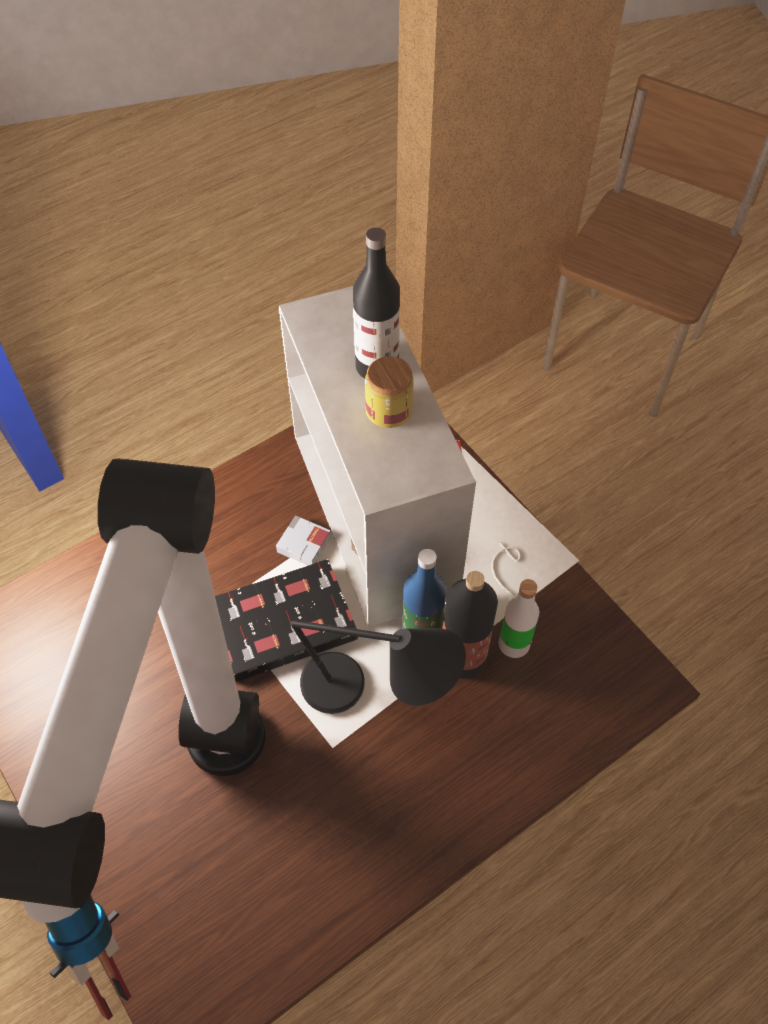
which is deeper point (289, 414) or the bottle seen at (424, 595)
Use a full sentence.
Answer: Of point (289, 414) and the bottle seen at (424, 595), the more distant from the viewpoint is point (289, 414).
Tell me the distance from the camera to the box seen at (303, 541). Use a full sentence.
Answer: The picture puts the box seen at (303, 541) at a depth of 2.05 m.
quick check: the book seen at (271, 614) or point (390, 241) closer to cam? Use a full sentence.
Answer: In this photo, of the book seen at (271, 614) and point (390, 241), the one closer to the camera is the book seen at (271, 614).
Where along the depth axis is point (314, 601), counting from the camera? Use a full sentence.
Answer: Relative to the camera, point (314, 601) sits at a depth of 1.97 m.
